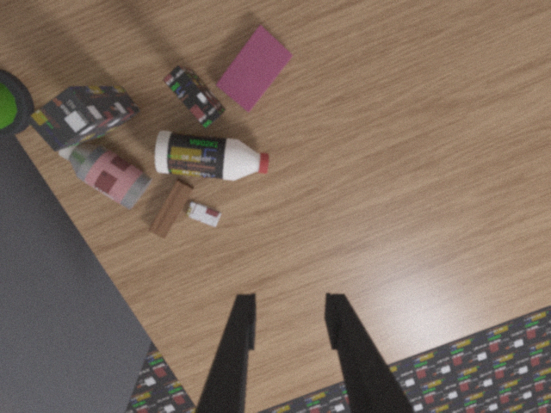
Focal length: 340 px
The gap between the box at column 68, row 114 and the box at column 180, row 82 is 7.1 cm.
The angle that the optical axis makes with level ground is 70 deg.
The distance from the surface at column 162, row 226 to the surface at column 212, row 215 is 7.9 cm.
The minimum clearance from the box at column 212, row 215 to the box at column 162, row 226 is 0.7 cm.
